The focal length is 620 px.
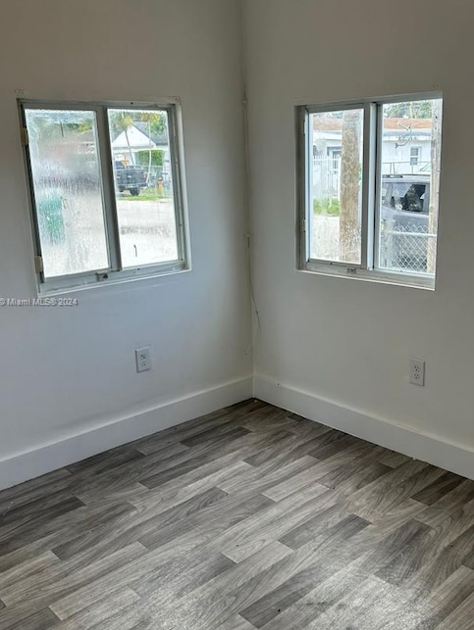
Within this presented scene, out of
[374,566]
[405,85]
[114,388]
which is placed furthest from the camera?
[114,388]

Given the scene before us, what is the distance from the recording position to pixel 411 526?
8.31 ft

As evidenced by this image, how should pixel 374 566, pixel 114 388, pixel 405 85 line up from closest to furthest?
pixel 374 566 < pixel 405 85 < pixel 114 388

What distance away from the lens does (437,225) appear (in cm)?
277

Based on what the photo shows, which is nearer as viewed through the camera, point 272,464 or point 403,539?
point 403,539

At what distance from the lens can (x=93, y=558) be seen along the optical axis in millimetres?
2470

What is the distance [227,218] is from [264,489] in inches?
62.3

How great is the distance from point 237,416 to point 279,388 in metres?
0.32

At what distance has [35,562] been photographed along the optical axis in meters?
2.46

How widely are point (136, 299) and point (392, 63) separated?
173cm

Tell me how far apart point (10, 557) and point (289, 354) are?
1.84 meters

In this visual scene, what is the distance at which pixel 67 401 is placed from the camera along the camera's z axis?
124 inches

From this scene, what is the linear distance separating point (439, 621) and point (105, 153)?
2.49 m

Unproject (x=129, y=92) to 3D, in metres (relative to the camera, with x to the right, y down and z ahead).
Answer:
(-0.54, -1.12, 3.09)

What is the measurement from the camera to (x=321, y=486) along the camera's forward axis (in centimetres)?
288

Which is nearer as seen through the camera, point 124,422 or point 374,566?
point 374,566

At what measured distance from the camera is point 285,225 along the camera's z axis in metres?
3.49

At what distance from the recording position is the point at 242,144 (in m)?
3.61

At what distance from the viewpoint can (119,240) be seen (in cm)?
322

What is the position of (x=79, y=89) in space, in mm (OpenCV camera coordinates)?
(-742, -1062, 2911)

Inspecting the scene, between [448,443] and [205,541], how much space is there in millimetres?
1242

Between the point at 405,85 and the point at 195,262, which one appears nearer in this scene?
the point at 405,85

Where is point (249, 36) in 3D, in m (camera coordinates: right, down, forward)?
(0.07, -1.58, 3.45)
